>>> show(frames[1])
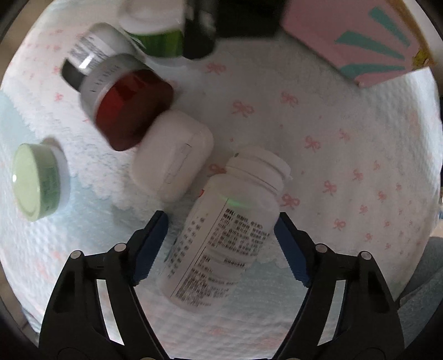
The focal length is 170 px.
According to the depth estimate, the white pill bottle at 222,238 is 3.3 inches from the camera.
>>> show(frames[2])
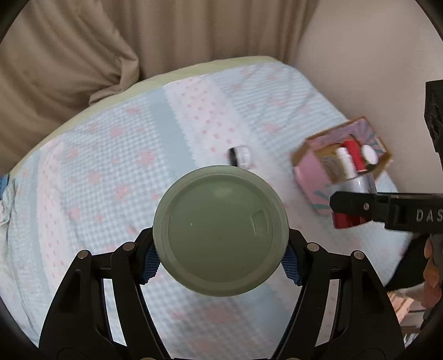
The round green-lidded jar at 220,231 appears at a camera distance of 3.0 inches.
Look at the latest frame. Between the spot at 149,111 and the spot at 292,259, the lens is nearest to the spot at 292,259.
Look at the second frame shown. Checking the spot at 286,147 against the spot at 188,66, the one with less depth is the spot at 286,147.
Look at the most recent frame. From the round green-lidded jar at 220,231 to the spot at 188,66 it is 30.3 inches.
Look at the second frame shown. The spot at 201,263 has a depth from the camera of 2.8 inches.
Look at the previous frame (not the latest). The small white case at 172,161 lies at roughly 3.4 inches from the camera.
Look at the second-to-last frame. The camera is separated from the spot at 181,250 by 3.5 inches.
